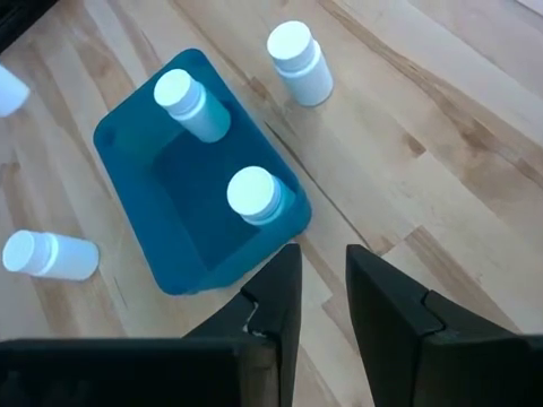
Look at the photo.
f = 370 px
[request] Which of the spot at (130, 103) or the spot at (526, 58) is the shorter distance from the camera? Reply in plain English.
[reply] The spot at (526, 58).
[request] Which of the spot at (241, 191) or the spot at (209, 239) is the shorter distance from the camera? Reply in plain English.
[reply] The spot at (241, 191).
[request] Which of the spot at (2, 306) or the spot at (510, 190) is the shorter distance from the camera? Reply in plain English.
[reply] The spot at (510, 190).
[request] What's the camera's distance to the spot at (49, 269)? A rough figure will do. Reply in plain English.
[reply] It's about 339 mm away.
